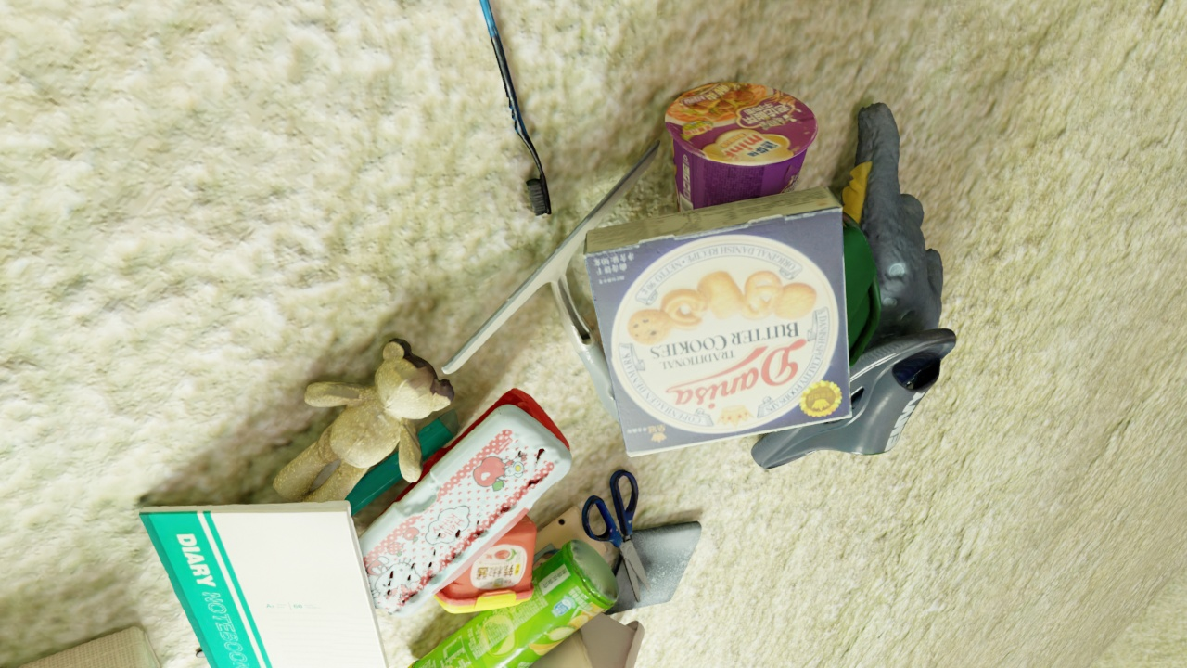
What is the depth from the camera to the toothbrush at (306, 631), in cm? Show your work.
Edge pixels: (250, 635), (380, 635)
True size across the view ≈ 11.3 cm
Size in the image = 380 - 250 = 130 px
Focal length ≈ 850 px
Depth = focal length · true size / size in the image = 850 · 11.3 / 130 = 73.9 cm
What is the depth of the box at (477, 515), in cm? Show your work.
Edge pixels: (371, 592), (554, 423)
True size across the view ≈ 19.3 cm
Size in the image = √((554 - 371)² + (592 - 423)²) = 249 px
Depth = focal length · true size / size in the image = 850 · 19.3 / 249 = 65.9 cm
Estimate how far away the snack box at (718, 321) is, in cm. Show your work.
Edge pixels: (600, 338), (846, 295)
True size across the view ≈ 18.7 cm
Size in the image = √((846 - 600)² + (338 - 295)²) = 250 px
Depth = focal length · true size / size in the image = 850 · 18.7 / 250 = 63.6 cm
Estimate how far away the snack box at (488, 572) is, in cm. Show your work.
Edge pixels: (441, 607), (535, 525)
True size across the view ≈ 11.0 cm
Size in the image = √((535 - 441)² + (607 - 525)²) = 125 px
Depth = focal length · true size / size in the image = 850 · 11.0 / 125 = 74.8 cm
